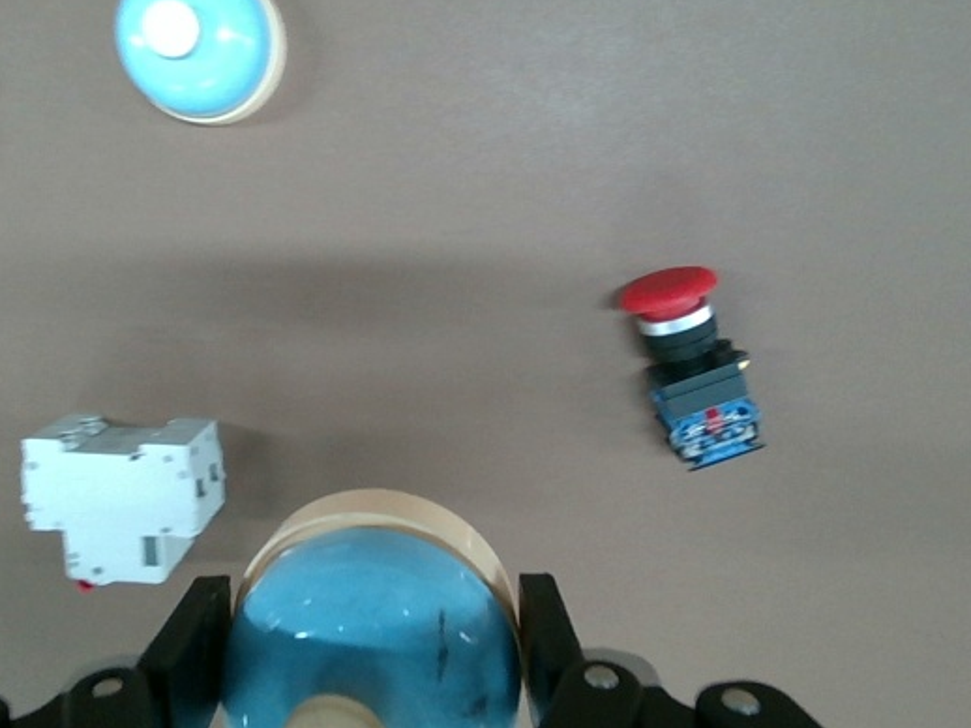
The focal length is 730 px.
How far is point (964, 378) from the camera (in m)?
0.311
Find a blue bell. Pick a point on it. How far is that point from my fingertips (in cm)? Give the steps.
Where the fingertips would meet: pixel (372, 605), depth ≈ 16.4 cm
Blue bell: pixel (373, 646), depth ≈ 12.7 cm
Forward = object depth - fingertip depth = 12.7 - 16.4 = -3.7 cm
Right of the fingertips ≈ 0.3 cm
Down from the fingertips ≈ -0.6 cm
Total distance = √(forward² + right² + down²) = √((-3.7)² + 0.3² + (-0.6)²) = 3.8 cm
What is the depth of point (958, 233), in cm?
29.8
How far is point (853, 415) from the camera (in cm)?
31.8
